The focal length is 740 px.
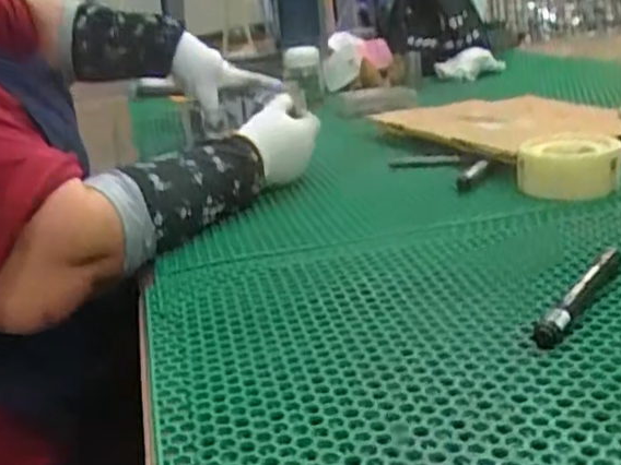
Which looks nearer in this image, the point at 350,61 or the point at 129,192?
the point at 129,192

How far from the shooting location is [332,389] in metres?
0.45

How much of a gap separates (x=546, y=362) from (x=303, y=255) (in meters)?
0.24

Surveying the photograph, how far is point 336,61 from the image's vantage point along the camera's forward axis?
1.39 metres

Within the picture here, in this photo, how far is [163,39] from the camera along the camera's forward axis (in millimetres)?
1030

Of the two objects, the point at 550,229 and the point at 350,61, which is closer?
the point at 550,229

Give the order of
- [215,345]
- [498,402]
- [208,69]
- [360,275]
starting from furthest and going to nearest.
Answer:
[208,69] → [360,275] → [215,345] → [498,402]

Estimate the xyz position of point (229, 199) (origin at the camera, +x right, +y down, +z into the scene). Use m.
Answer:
(-0.085, -0.035, 0.760)

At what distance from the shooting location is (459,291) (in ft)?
1.84

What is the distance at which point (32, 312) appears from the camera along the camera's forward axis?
0.63 meters

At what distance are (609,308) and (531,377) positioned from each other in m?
0.10

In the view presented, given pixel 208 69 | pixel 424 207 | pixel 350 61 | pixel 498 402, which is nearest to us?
pixel 498 402

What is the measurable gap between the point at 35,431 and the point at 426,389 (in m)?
0.44

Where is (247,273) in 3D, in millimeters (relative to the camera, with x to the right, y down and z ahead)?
(-53, 35, 621)

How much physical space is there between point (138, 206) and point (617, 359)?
0.39 meters

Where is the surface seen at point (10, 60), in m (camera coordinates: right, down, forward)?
(-0.299, -0.172, 0.718)

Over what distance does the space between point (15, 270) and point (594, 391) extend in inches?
17.30

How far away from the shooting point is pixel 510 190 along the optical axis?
2.487 feet

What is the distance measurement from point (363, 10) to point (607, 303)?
1430 millimetres

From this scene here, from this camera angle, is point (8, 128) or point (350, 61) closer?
point (8, 128)

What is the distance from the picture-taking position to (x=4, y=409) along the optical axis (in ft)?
2.24

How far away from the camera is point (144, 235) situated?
0.65 metres

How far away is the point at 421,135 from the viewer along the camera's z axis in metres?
0.94
